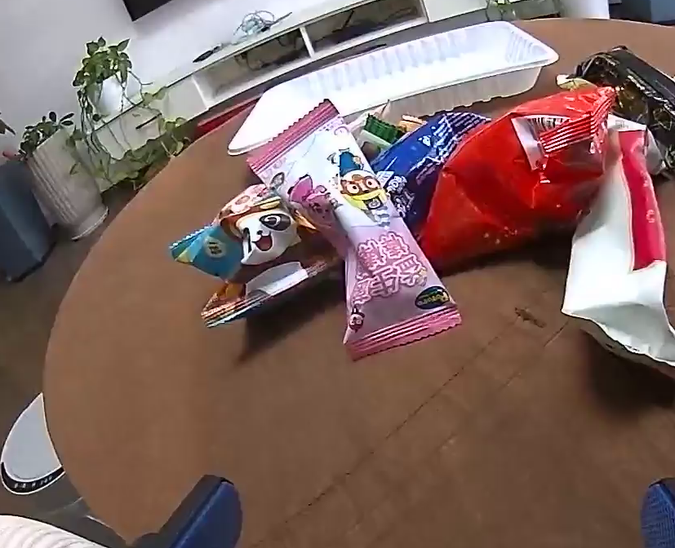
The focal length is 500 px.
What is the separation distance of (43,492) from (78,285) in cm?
26.0

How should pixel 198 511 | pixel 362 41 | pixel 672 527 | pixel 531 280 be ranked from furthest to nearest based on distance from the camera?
pixel 362 41, pixel 531 280, pixel 198 511, pixel 672 527

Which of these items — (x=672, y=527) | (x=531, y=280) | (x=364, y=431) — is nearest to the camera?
(x=672, y=527)

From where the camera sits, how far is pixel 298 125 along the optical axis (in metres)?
0.207

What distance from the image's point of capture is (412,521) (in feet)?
0.398

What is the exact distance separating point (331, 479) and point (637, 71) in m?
0.243

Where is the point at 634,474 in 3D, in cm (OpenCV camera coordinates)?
(7.4, 5.0, 10.4)

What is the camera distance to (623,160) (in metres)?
0.145

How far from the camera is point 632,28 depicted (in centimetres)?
40.5

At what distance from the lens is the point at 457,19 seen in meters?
1.894

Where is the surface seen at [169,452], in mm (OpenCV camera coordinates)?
(-69, 67, 183)

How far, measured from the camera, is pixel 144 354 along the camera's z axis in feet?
0.810

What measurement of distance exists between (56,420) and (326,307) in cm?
16.7

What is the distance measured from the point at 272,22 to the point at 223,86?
346mm

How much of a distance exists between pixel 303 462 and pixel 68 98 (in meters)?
2.451

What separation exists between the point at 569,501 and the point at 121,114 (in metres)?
2.203

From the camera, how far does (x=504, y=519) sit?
0.364 ft

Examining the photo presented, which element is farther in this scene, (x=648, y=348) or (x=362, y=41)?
(x=362, y=41)

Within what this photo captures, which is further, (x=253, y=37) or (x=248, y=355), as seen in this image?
(x=253, y=37)

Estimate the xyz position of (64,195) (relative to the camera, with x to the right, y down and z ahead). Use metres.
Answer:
(-1.236, -0.382, 2.015)

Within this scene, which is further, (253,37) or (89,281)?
(253,37)

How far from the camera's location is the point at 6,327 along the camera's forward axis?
1.876 metres

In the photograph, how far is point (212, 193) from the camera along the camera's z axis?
0.390m
